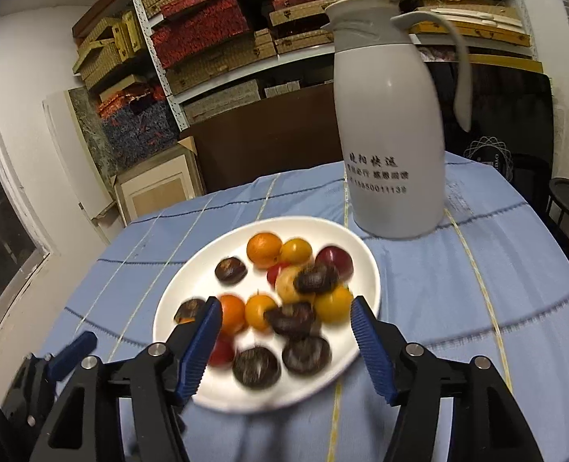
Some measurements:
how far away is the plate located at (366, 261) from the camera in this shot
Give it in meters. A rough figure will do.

0.24 m

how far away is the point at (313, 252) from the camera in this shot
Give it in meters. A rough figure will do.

0.31 m

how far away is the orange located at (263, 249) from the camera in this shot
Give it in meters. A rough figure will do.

0.29 m

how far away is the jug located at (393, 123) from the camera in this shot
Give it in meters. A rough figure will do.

0.22 m

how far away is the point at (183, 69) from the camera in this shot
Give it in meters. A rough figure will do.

0.91 m

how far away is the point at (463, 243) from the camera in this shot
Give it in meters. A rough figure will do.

0.25 m

